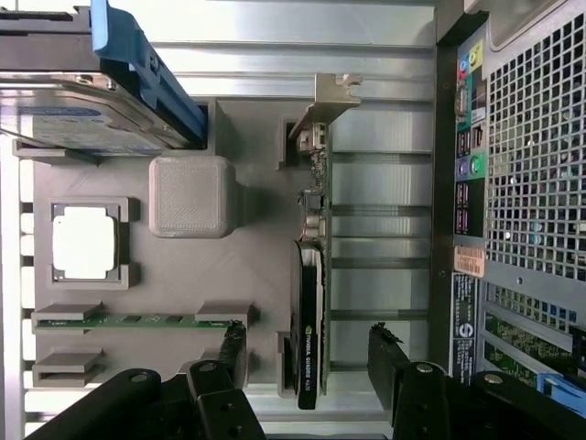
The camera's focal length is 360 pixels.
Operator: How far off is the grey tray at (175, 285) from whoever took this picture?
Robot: around 26.6 cm
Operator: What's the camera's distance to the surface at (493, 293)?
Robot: around 24.4 cm
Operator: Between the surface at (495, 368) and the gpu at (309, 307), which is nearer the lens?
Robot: the gpu at (309, 307)
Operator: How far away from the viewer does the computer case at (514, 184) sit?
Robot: around 19.0 cm
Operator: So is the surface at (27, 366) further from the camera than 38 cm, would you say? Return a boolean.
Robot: false
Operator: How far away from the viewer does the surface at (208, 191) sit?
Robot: around 12.4 cm
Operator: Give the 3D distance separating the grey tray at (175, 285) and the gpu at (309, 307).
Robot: around 12.1 cm
